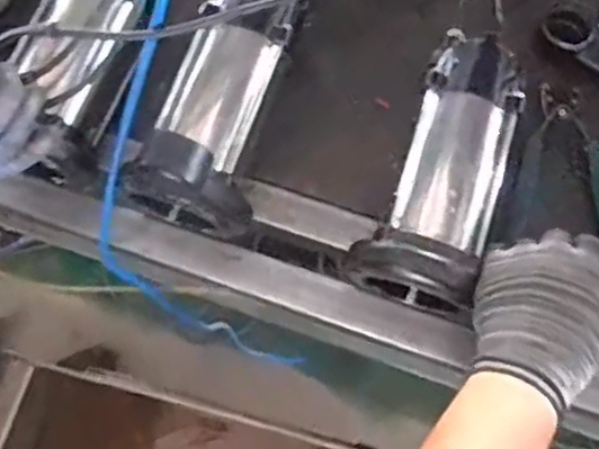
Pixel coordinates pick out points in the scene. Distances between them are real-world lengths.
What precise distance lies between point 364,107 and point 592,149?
23.2cm

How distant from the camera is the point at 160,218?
689 mm

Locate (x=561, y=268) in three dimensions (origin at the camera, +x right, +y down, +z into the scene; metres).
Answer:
(0.196, 0.031, 0.559)

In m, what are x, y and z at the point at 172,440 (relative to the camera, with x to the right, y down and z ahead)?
(-0.178, 0.298, 1.088)

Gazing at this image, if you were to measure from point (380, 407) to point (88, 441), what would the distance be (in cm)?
56.3

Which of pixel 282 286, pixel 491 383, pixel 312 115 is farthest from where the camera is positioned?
pixel 312 115

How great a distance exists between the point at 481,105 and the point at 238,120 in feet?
0.714

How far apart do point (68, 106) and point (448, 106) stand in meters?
0.340

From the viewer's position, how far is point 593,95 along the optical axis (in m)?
0.709

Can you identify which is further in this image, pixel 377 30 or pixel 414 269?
pixel 377 30

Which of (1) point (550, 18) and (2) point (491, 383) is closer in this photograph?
(2) point (491, 383)

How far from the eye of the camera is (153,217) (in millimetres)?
690

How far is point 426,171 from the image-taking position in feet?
2.037

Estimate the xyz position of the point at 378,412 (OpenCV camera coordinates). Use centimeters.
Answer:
(14.6, 33.7, 140.7)

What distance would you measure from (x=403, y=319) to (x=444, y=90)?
208 mm

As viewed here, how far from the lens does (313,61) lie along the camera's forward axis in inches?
29.81

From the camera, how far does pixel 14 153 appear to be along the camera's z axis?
1.909 ft

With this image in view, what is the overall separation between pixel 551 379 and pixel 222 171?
11.69 inches

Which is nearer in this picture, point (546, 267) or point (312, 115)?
point (546, 267)

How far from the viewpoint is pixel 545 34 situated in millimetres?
706

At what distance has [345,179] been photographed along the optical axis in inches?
30.69

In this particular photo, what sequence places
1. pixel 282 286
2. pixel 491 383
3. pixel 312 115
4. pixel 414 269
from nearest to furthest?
pixel 491 383
pixel 414 269
pixel 282 286
pixel 312 115

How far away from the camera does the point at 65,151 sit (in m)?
0.642
